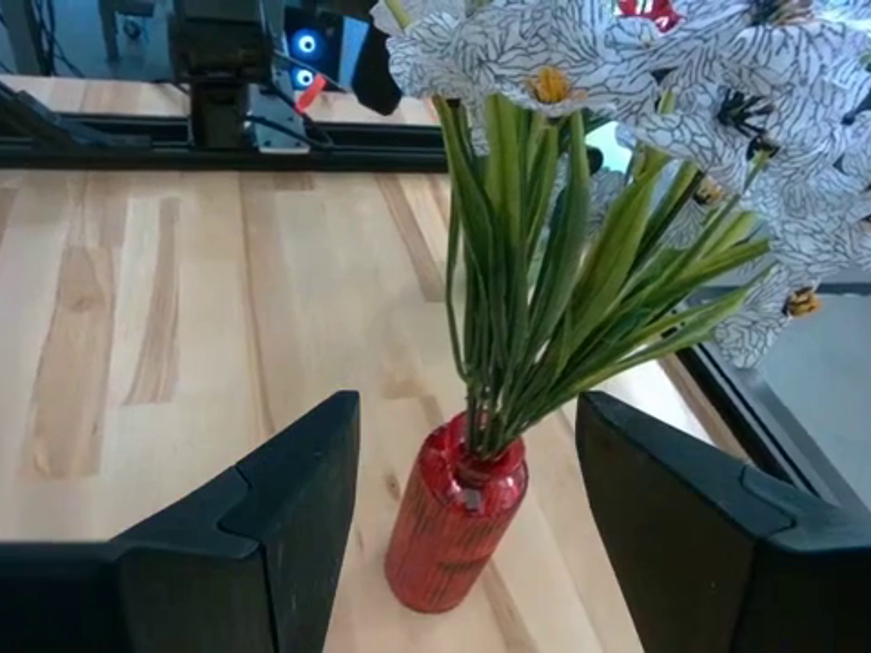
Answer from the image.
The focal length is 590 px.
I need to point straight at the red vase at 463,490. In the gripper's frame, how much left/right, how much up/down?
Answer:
right 5 mm, down 101 mm
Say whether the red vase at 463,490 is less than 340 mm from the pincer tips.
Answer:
yes
